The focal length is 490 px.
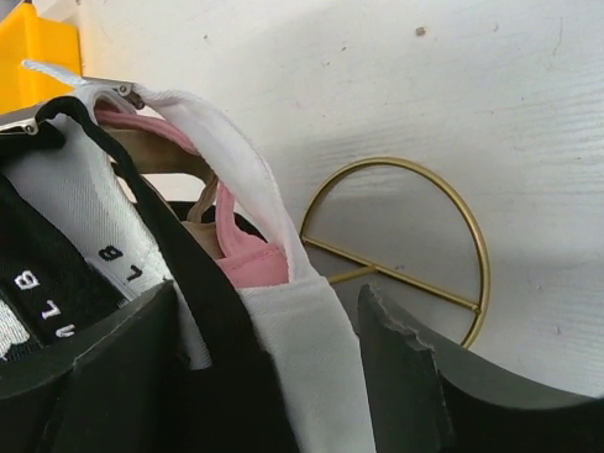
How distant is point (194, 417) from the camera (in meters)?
0.130

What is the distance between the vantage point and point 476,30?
26.3cm

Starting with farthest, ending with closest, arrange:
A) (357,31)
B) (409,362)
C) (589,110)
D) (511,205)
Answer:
(357,31) > (511,205) > (589,110) > (409,362)

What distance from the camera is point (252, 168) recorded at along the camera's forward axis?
6.56 inches

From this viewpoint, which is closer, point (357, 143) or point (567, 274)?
point (567, 274)

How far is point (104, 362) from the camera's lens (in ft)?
0.287

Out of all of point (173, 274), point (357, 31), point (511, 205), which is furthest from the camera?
point (357, 31)

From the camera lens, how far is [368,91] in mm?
312

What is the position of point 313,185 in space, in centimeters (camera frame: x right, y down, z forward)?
(0.8, -2.9, 35.2)

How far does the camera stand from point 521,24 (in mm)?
247

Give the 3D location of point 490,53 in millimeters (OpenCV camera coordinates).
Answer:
(99, -91, 258)

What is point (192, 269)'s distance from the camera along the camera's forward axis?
0.459ft

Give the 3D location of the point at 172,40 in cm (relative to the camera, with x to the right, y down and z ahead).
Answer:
(-12.2, -17.5, 45.4)

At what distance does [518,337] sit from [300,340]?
16.5cm

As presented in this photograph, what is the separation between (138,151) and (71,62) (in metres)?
0.476

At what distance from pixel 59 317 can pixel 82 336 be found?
52 millimetres

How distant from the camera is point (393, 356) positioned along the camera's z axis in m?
0.103

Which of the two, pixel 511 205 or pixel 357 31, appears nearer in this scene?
pixel 511 205

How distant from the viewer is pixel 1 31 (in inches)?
24.12

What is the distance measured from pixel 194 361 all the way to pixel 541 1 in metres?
0.233

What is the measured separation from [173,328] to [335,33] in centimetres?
25.3

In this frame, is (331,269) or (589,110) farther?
(331,269)

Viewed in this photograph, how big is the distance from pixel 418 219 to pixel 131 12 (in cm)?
38.6
